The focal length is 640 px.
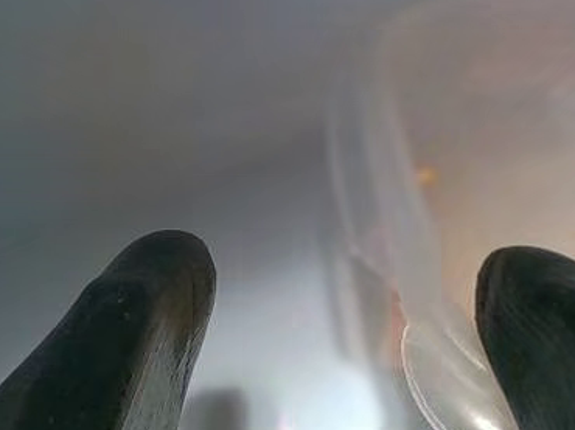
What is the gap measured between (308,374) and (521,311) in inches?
3.26

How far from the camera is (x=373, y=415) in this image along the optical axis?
5.83 inches

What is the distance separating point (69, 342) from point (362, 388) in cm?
9.9

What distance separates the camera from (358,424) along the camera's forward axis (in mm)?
147

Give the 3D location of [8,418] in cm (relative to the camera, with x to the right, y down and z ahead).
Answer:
(-2.7, 2.0, 6.1)

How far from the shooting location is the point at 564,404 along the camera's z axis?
0.234ft

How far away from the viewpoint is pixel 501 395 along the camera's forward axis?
0.140 metres

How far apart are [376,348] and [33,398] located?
0.109m

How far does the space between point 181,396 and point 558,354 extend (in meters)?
0.050

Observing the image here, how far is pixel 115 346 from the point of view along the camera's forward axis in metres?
0.067

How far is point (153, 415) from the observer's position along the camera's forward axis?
0.072m

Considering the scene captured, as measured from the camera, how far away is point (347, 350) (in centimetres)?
16.1

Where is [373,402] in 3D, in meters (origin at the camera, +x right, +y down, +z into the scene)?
(0.021, 0.045, 0.150)

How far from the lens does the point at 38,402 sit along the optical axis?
0.062m

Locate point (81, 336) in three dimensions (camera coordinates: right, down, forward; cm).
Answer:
(-2.2, 1.3, 6.9)

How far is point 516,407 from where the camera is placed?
88 mm
